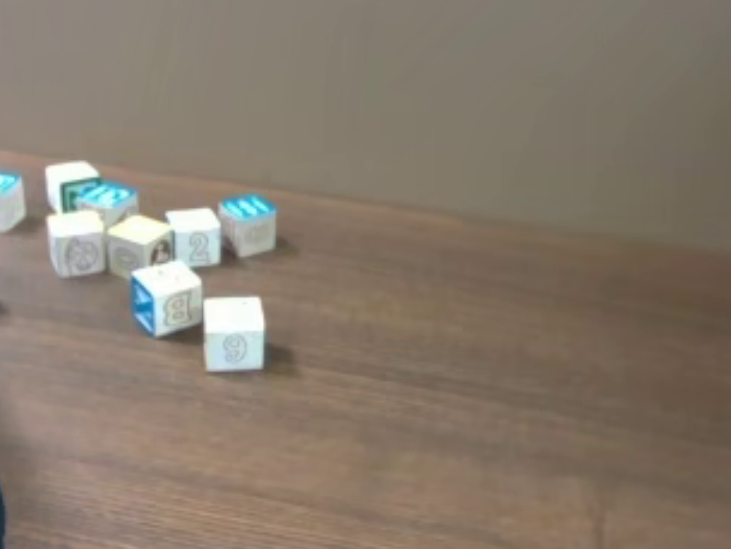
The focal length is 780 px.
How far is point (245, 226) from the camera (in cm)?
52.4
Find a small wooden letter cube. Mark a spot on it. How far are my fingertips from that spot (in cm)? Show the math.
Where the fingertips would meet: pixel (376, 521), depth: about 9.5 cm
Small wooden letter cube: pixel (75, 228), depth: about 48.3 cm
Ahead = object depth - fingertip depth = 48.3 - 9.5 = 38.8 cm
Right of the fingertips: about -18.8 cm
Down from the fingertips: about -3.9 cm
Distance = sqrt(ahead^2 + right^2 + down^2) = sqrt(38.8^2 + (-18.8)^2 + (-3.9)^2) = 43.3 cm
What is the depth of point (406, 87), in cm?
60.1
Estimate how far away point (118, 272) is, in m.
0.49
